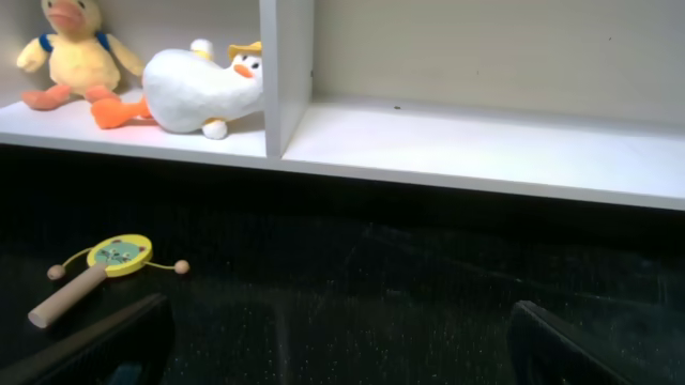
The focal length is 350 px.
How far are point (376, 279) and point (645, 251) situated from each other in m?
0.30

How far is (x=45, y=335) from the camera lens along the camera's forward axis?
254 millimetres

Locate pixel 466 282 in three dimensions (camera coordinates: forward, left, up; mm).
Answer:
(322, -115, -80)

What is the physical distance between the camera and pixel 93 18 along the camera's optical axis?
0.38 m

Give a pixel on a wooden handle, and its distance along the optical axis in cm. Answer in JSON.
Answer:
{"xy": [102, 266], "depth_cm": 29.3}

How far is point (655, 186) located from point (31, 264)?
56.2cm

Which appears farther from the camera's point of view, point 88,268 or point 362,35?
point 362,35

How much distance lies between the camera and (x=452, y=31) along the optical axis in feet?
1.37

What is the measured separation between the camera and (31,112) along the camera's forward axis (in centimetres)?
36.5

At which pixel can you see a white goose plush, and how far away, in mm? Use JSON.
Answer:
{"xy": [203, 91], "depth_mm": 320}

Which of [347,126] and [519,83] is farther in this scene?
[519,83]

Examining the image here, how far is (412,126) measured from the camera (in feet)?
1.30

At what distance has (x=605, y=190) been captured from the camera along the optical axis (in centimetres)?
30.0

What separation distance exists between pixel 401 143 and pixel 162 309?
0.978 feet

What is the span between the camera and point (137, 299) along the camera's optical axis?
11.21 inches

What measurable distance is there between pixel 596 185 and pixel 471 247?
124mm

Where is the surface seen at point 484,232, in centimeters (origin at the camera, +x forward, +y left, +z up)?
(38.7, -15.9, -4.1)

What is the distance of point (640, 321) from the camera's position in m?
0.29

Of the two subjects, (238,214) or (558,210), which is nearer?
(238,214)

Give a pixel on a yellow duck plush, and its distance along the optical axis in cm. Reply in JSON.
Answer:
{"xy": [74, 48], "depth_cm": 37.5}
